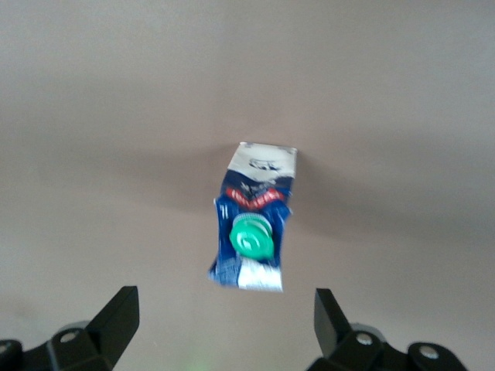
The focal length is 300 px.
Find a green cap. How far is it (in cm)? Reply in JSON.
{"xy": [250, 236], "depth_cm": 22.2}
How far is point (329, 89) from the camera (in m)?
0.363
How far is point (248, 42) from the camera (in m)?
0.355
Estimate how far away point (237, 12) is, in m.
0.345
